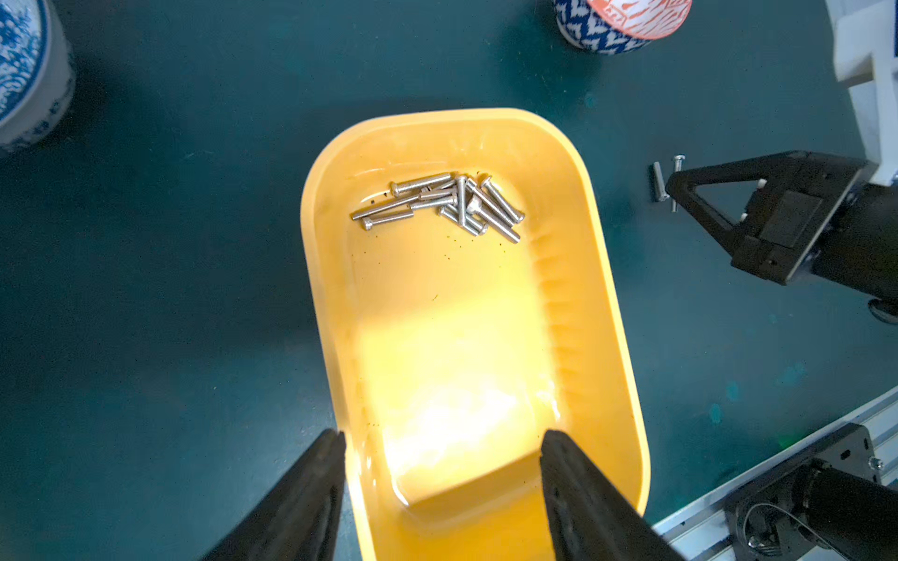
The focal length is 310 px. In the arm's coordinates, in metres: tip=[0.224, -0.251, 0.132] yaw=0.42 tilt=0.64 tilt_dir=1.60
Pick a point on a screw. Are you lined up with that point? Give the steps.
Screw: at (369, 223)
Going straight down, the gripper lands at: (397, 374)
Error right in the image ≈ -0.021 m
Error up in the image ≈ 0.093 m
Image right, in the arm's axes = (cos(yaw), sin(yaw)) = (cos(0.42), sin(0.42)) = (0.913, 0.408)
Image up, in the arm's axes = (-sin(yaw), cos(yaw)) = (-0.408, 0.913)
Move = error right × image right + error up × image up = -0.021 × (0.913, 0.408) + 0.093 × (-0.408, 0.913) = (-0.057, 0.076) m
New position = tip + move = (0.224, -0.251) + (-0.057, 0.076) = (0.167, -0.175) m
Length of the move = √((-0.057)² + 0.076²) = 0.095 m
Lined up (within 0.02 m)? 0.095 ≥ 0.02, so no
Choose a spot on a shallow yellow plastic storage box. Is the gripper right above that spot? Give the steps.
Shallow yellow plastic storage box: at (475, 343)
Going straight down, the gripper lands at: (397, 374)
Error right in the image ≈ 0.055 m
Error up in the image ≈ 0.017 m
Image right, in the arm's axes = (cos(yaw), sin(yaw)) = (cos(0.42), sin(0.42)) = (0.913, 0.408)
Image up, in the arm's axes = (-sin(yaw), cos(yaw)) = (-0.408, 0.913)
Move = error right × image right + error up × image up = 0.055 × (0.913, 0.408) + 0.017 × (-0.408, 0.913) = (0.043, 0.038) m
New position = tip + move = (0.224, -0.251) + (0.043, 0.038) = (0.267, -0.213) m
Length of the move = √(0.043² + 0.038²) = 0.057 m
Lined up (within 0.02 m)? 0.057 ≥ 0.02, so no
